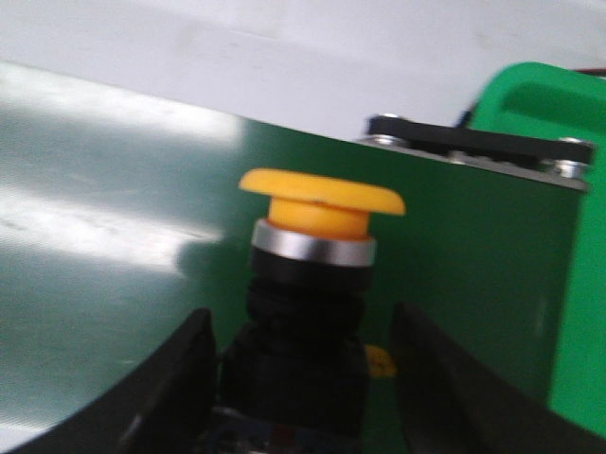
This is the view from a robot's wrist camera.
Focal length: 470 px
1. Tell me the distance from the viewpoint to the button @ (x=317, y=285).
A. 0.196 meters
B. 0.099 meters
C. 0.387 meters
B. 0.099 meters
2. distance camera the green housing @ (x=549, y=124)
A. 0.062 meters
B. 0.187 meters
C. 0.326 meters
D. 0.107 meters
C. 0.326 meters
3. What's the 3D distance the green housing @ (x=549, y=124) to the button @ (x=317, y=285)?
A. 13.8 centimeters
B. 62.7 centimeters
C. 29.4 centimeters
C. 29.4 centimeters
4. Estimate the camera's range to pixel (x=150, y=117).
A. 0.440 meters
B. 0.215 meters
B. 0.215 meters
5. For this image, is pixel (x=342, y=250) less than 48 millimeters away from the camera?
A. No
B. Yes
A. No
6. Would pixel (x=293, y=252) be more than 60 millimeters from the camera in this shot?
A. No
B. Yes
B. Yes
